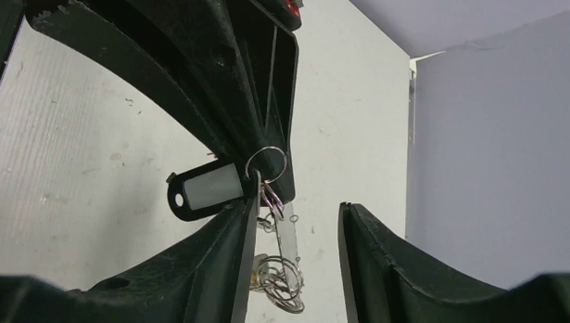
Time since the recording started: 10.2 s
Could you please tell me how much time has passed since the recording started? 10.2 s
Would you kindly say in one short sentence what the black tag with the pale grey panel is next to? The black tag is next to the end of a long black arm and a thin metal ring.
what is distance of the labelled tag at (x=210, y=189) to the camera 175 millimetres
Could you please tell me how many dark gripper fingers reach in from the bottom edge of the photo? Two gripper fingers
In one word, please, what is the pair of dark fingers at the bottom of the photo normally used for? Grasping
The surface at (x=361, y=13) to the labelled tag at (x=210, y=189), how far? 719 millimetres
What's the z-distance of the surface at (x=361, y=13) from the camera? 797 millimetres
